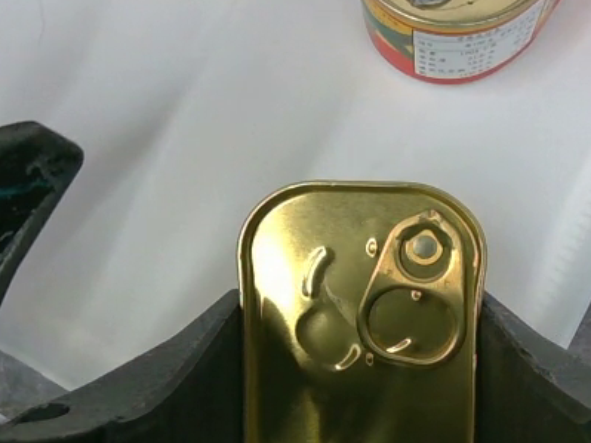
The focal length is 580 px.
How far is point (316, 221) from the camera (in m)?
0.129
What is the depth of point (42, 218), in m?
0.120
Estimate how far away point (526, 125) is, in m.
0.191
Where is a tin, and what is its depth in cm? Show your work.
Location: (363, 274)
Opposite edges: (244, 388), (474, 392)
Apparent span = sqrt((474 - 244)^2 + (392 - 388)^2) = 230 px
True span: about 5.0 cm
Depth = focal length * true span / apparent span = 580 * 5.0 / 230 = 12.6 cm
